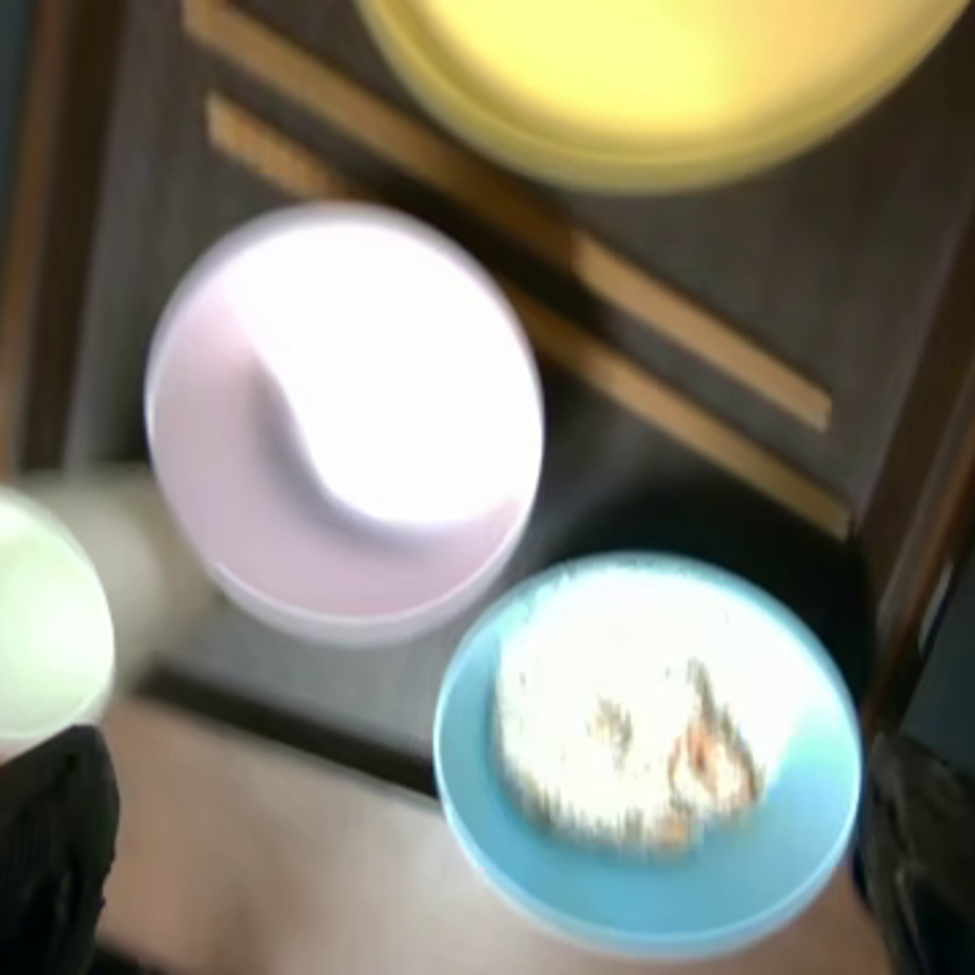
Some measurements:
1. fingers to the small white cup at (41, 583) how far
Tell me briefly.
20.4 cm in a straight line.
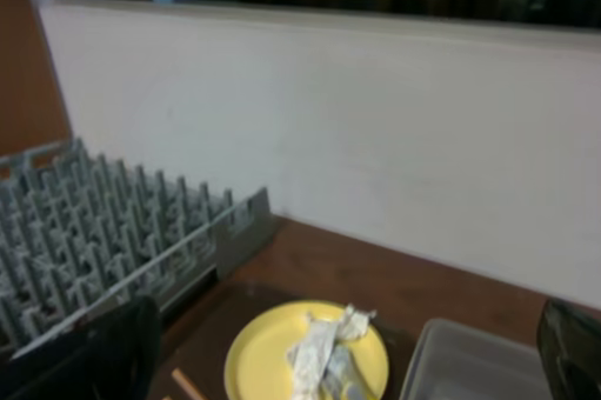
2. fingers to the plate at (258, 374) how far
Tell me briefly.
40.1 cm in a straight line.
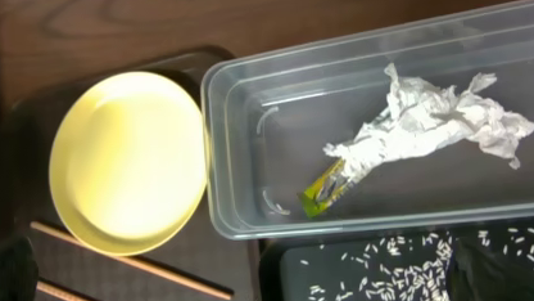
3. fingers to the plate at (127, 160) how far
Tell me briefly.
36.6 cm in a straight line.
